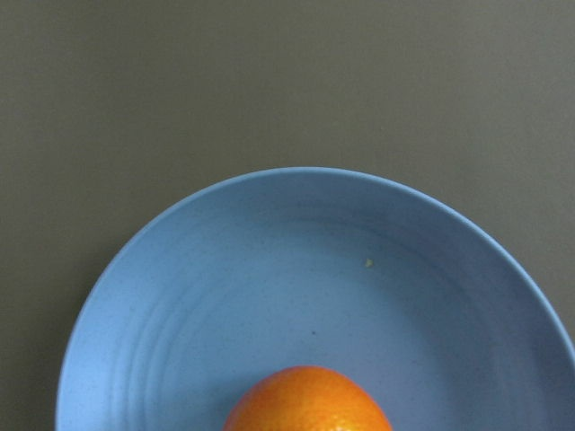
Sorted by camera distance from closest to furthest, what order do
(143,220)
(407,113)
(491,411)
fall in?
(491,411), (407,113), (143,220)

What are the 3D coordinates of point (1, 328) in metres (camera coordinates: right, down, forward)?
(-0.165, 0.066, 0.238)

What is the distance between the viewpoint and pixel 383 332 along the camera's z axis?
194 millimetres

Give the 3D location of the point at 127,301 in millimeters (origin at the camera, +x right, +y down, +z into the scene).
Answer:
(-78, 42, 200)

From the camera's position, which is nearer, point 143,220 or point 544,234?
point 544,234

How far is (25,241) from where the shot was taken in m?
0.240

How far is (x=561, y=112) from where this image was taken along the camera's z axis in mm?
191

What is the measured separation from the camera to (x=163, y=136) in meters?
0.229

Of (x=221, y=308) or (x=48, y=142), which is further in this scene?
(x=48, y=142)

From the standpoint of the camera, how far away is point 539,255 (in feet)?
0.616

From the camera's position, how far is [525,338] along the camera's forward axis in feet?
0.556

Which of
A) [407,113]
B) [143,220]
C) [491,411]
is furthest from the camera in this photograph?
[143,220]

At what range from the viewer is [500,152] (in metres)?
0.195

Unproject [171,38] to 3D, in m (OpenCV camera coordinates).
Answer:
(-0.066, -0.099, 0.233)

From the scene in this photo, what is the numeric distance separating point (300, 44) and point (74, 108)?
0.446ft

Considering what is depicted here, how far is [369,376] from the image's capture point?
194 millimetres

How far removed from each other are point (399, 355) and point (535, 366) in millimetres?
55

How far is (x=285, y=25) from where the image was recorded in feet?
0.722

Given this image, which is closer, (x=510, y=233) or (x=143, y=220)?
(x=510, y=233)

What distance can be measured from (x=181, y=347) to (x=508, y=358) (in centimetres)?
15.1

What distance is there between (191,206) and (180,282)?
0.042 meters

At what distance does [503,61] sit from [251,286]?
16.3 centimetres
